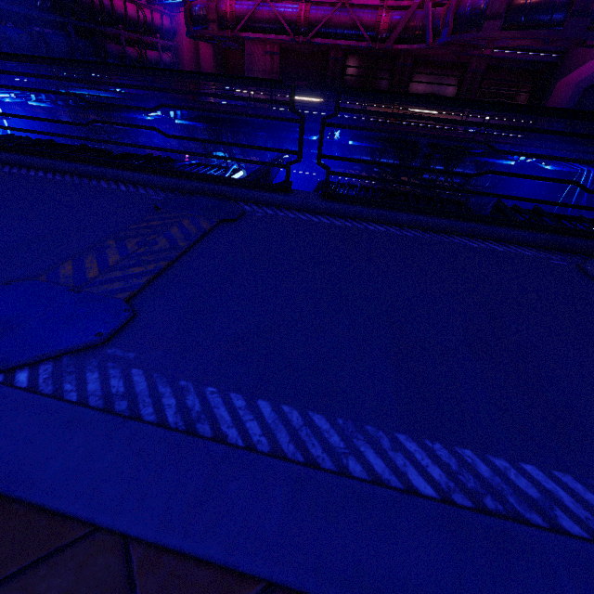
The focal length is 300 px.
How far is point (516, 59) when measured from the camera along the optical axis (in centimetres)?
2053

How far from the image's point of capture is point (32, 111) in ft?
56.4

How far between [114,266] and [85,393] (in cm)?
129

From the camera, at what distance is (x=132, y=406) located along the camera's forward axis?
1.53 m

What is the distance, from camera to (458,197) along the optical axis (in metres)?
16.2

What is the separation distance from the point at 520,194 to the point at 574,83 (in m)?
5.43

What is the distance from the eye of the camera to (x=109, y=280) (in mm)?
2346

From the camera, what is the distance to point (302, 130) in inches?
145

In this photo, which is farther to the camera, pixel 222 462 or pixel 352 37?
pixel 352 37

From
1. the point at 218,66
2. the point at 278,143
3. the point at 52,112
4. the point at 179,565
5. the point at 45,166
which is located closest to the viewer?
the point at 179,565

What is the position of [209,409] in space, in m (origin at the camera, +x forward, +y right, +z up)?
(1.55, -0.46, -0.59)

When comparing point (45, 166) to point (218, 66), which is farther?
point (218, 66)

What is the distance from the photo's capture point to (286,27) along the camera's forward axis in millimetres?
19203

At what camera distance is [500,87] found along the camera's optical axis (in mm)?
21609

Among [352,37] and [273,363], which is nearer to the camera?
[273,363]

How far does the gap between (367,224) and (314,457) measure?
310cm

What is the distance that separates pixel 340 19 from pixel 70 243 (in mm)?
23723

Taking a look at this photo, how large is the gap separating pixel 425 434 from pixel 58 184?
5265mm

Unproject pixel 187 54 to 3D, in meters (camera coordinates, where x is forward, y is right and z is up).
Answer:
(31.17, -11.54, 25.47)

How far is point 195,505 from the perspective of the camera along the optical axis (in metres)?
1.08

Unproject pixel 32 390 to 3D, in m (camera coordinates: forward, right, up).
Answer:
(1.56, -1.39, -0.49)

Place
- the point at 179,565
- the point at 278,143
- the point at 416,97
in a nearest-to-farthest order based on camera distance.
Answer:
the point at 179,565 < the point at 416,97 < the point at 278,143

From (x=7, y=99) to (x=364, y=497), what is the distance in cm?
2168
